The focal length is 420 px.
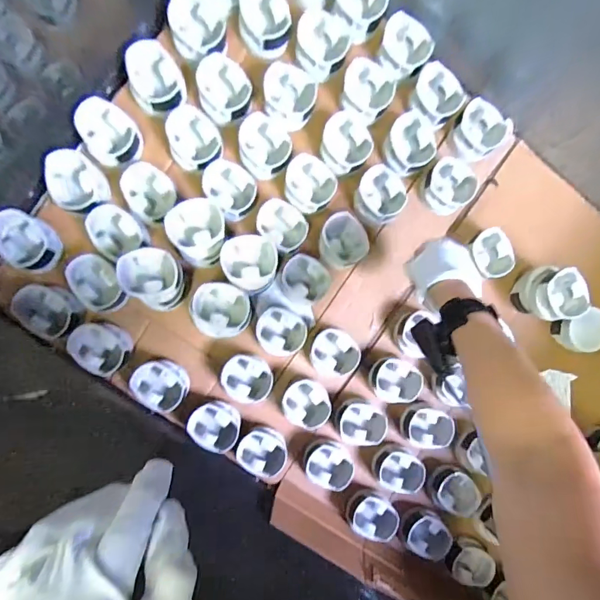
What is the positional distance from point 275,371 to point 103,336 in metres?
0.260

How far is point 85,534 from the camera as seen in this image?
21.1cm

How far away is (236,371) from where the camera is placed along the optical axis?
64.9 cm

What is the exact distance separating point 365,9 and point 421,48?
3.89 inches

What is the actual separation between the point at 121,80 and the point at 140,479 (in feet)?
2.100

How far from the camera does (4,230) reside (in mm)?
632

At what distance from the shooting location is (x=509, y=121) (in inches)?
29.05

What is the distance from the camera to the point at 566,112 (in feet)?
2.243

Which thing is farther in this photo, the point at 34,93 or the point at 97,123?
the point at 34,93

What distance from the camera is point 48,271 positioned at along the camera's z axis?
641 mm

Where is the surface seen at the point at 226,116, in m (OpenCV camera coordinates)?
(-0.106, -0.259, 0.696)

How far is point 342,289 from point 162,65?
40.1cm

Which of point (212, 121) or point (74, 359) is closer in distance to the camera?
point (74, 359)

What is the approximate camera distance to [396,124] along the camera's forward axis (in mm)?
711

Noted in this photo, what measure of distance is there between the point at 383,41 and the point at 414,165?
191mm

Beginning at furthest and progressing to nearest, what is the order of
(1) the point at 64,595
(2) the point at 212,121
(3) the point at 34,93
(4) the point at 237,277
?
(3) the point at 34,93 → (2) the point at 212,121 → (4) the point at 237,277 → (1) the point at 64,595

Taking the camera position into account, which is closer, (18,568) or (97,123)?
(18,568)

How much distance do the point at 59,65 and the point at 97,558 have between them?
910 millimetres

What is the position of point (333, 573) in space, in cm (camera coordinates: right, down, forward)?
(5.0, 41.2, 56.9)

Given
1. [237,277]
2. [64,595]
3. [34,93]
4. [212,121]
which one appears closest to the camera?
[64,595]

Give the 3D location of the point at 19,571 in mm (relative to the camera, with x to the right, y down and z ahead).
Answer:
(-142, 138, 199)

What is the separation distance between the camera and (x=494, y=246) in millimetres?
694

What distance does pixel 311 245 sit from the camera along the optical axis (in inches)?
28.08
